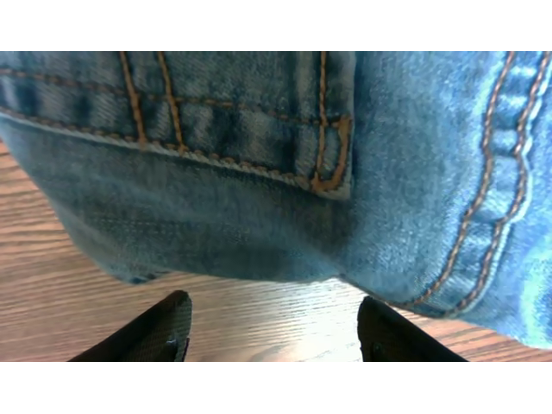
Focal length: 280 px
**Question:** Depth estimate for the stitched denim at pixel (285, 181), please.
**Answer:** 117mm

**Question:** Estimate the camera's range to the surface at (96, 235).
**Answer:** 125mm

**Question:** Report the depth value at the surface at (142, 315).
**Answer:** 73mm

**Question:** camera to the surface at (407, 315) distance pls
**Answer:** 167mm

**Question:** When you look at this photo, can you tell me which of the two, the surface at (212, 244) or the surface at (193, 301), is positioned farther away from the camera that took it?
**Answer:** the surface at (193, 301)

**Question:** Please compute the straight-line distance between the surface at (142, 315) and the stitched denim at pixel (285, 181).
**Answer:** 71mm

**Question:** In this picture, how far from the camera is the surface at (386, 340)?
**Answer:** 75mm

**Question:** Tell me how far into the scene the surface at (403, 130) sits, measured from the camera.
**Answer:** 113mm

